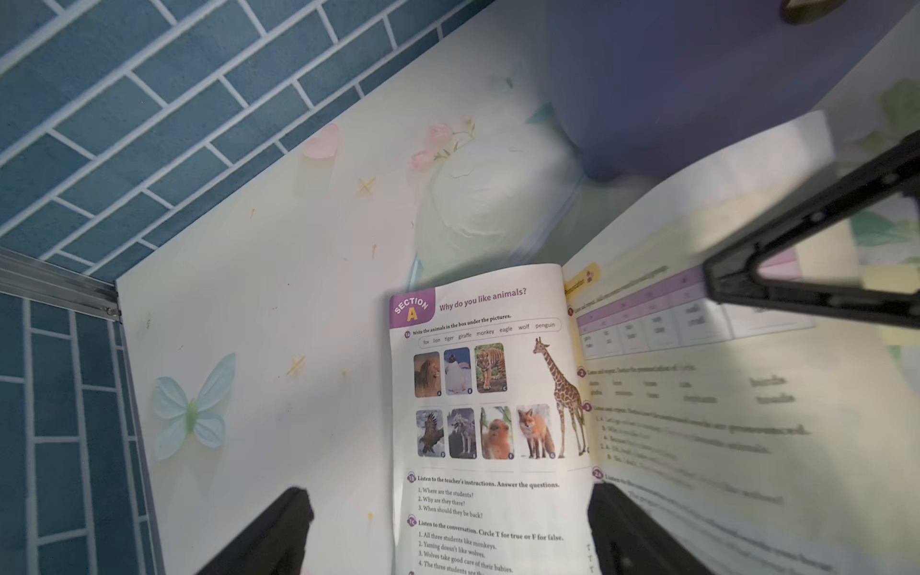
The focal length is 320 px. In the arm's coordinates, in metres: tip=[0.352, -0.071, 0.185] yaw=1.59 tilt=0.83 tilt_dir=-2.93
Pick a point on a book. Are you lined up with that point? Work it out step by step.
Book: pixel (576, 374)
Going straight down, the gripper lands at: (495, 447)
Offset right in the image ~ 0.062 m
Offset up in the image ~ 0.046 m
Image right, in the arm's axes = (cos(yaw), sin(yaw)) = (cos(1.59), sin(1.59)) = (-0.019, 1.000)
Image up, in the arm's axes = (-sin(yaw), cos(yaw)) = (-1.000, -0.019)
Move = offset right * image right + offset up * image up = 0.062 * (-0.019, 1.000) + 0.046 * (-1.000, -0.019) = (-0.047, 0.061) m
Goal = tip + move = (0.352, -0.071) + (-0.047, 0.061) = (0.305, -0.010) m
Length of the move = sqrt((-0.047)**2 + 0.061**2) = 0.077 m
Lined up (within 0.02 m)? 0.077 >= 0.02, so no
